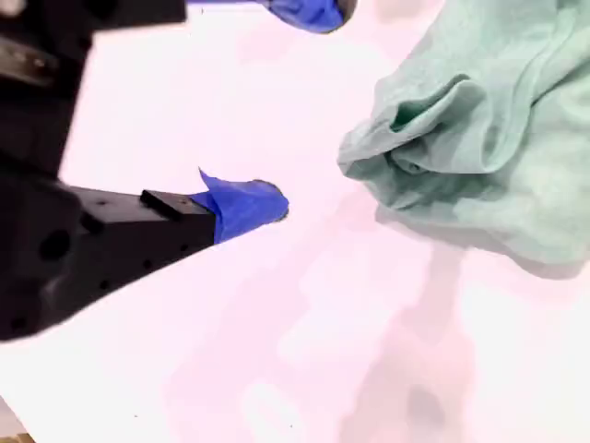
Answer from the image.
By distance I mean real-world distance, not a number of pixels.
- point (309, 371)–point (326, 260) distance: 0.059 m
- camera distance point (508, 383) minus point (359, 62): -0.060 m
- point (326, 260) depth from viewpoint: 0.194 m
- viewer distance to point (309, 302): 0.197 m
